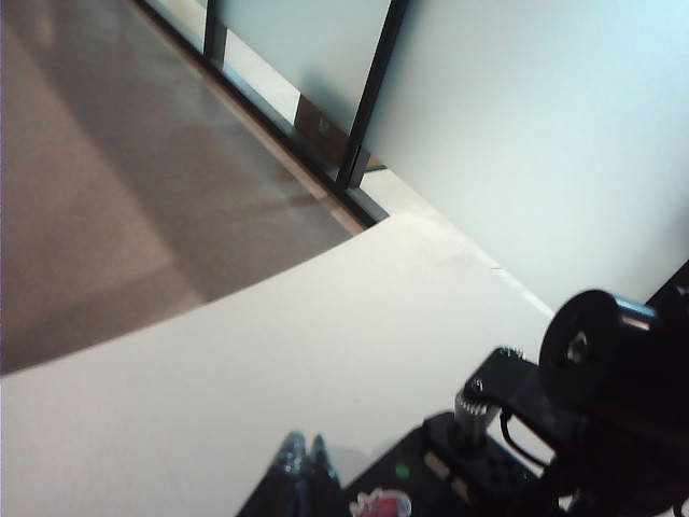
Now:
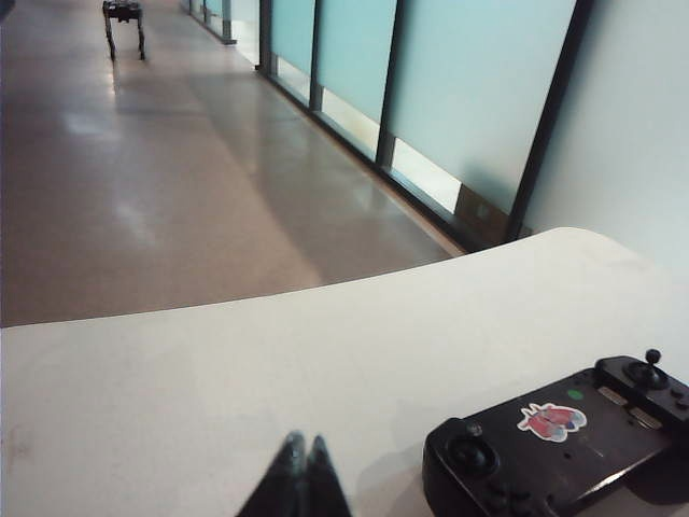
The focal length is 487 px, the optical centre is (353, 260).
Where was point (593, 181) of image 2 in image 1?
[427, 110]
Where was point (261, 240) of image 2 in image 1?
[62, 154]
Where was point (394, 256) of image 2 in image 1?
[229, 175]
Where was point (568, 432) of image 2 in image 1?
out of view
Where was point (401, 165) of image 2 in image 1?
[233, 60]
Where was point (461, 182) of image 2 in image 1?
[300, 92]
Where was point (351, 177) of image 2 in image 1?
[175, 71]
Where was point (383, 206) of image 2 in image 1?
[215, 111]
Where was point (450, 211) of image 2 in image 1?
[290, 122]
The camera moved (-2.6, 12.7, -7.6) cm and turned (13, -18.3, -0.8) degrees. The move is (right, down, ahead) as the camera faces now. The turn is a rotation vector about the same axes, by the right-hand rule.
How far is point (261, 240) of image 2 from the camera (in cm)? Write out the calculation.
Same point in image 1: (62, 154)
Lens distortion: small
Without the rotation = (62, 154) rotated by (-13, 18.3, 0.8) degrees = (249, 270)
Parallax in y = 270 - 240 = 30 px
Pixels from centre = 270 - 260 = 10 px
Depth = (focal length * move down - pixels from centre * move ahead) / parallax = (487 * 12.7 - 10 * (-7.6)) / 30 = (6184.9 - (-76)) / 30 = 6260.9 / 30 = 208.7 cm
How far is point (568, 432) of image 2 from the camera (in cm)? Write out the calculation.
Same point in image 1: out of view, so can't triangulate
Estimated depth: about 32.3 cm
